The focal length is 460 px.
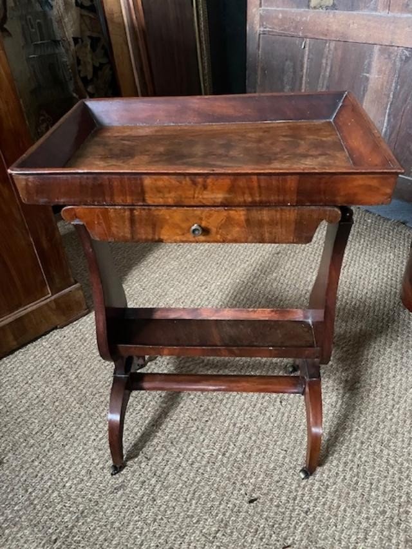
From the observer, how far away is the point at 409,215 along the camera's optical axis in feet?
6.43

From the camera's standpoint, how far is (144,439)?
44.9 inches

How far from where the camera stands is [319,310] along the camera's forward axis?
1.02 meters

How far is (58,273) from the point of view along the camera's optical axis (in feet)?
4.66

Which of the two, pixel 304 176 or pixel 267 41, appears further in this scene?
pixel 267 41

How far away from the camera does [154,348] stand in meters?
1.01

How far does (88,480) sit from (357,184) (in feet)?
2.85

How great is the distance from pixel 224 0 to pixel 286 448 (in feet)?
7.25

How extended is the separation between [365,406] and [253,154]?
73 cm

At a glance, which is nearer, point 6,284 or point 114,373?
point 114,373

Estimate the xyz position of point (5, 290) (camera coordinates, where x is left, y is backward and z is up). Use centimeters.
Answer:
(57, -132, -5)

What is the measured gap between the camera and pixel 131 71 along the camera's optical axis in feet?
6.35

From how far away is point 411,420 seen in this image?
114 cm

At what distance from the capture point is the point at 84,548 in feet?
3.09

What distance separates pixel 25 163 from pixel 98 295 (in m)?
0.30

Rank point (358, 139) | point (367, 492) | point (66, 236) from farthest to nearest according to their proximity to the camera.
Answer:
point (66, 236), point (367, 492), point (358, 139)

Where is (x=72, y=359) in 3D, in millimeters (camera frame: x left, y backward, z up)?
(395, -1369, -251)

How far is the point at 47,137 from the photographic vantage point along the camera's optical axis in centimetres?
81

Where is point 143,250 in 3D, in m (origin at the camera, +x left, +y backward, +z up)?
(0.25, -1.84, 0.09)

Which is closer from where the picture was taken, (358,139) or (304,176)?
(304,176)

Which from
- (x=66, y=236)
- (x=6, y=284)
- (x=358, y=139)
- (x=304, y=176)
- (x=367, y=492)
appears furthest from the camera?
(x=66, y=236)

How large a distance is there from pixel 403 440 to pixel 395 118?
3.74ft

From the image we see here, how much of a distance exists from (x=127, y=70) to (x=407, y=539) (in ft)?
6.07
